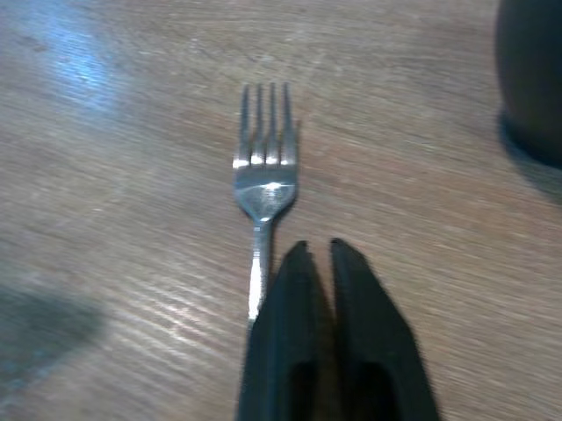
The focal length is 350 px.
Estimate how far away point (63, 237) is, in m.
0.115
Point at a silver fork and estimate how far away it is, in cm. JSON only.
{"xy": [264, 164], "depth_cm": 12.5}
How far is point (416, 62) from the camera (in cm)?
15.1
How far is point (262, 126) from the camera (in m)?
0.135
